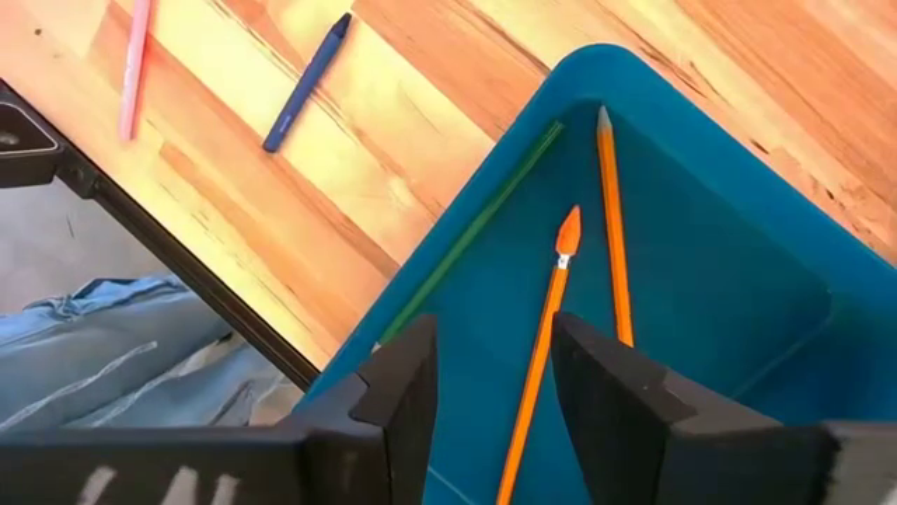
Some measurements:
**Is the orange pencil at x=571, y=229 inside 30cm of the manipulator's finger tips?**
Yes.

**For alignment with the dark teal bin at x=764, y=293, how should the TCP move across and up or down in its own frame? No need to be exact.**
Right 14cm; down 4cm.

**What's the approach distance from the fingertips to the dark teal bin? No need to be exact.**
About 11cm.

